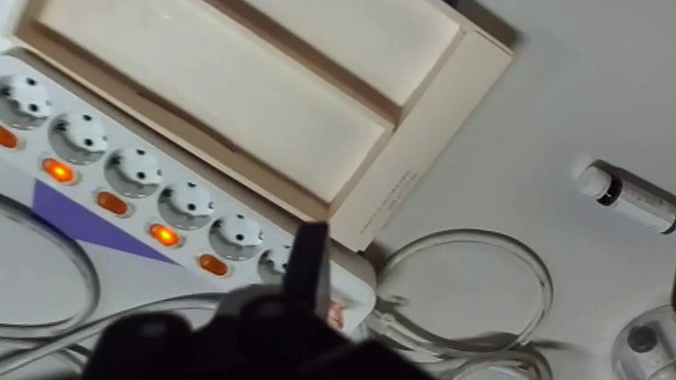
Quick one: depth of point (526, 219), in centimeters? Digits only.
51.6
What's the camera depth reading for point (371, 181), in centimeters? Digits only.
48.0
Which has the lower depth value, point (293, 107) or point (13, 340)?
point (293, 107)
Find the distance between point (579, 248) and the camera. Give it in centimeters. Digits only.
52.6
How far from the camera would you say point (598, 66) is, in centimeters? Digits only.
46.1
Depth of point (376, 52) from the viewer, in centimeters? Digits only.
46.0
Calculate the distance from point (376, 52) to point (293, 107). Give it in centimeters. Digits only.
7.2
